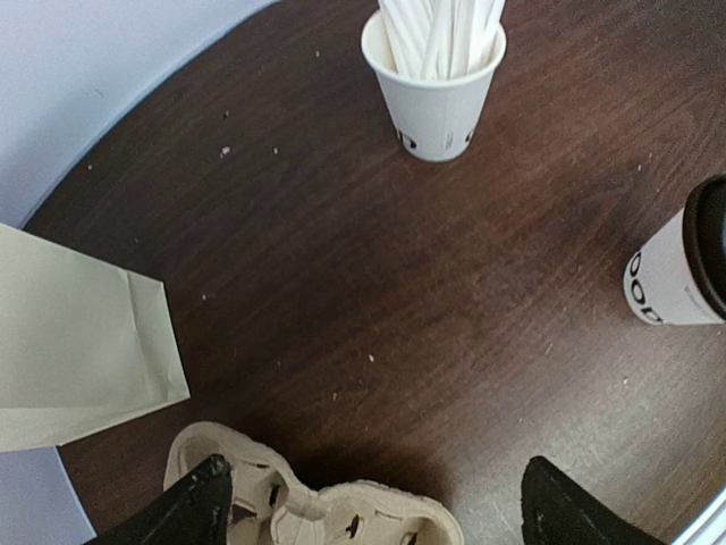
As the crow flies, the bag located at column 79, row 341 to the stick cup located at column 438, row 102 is 26.9 centimeters.
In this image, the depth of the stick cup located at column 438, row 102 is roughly 20.9 centimeters.
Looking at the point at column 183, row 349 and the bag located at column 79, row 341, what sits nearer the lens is the bag located at column 79, row 341.
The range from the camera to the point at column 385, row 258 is 28.8 centimeters.
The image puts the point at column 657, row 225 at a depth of 25.7 centimeters.
